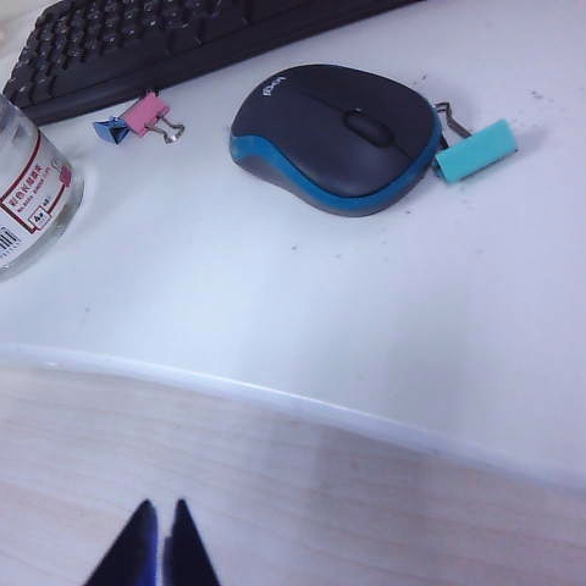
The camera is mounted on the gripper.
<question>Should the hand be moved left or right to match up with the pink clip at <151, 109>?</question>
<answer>left</answer>
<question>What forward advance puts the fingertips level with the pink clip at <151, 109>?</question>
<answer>about 11.8 inches</answer>
